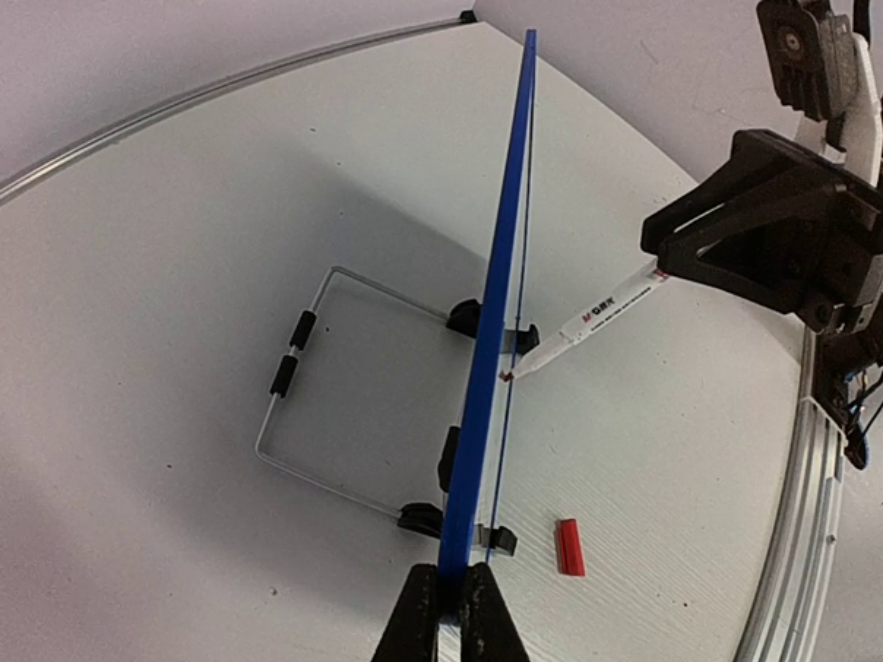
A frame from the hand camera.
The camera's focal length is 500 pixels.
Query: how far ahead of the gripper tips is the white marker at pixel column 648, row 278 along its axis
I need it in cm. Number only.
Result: 12.3
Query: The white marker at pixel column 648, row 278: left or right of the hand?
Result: right
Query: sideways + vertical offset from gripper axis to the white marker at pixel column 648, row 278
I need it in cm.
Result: right 7.9, up 2.1
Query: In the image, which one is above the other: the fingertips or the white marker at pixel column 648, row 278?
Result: the white marker at pixel column 648, row 278
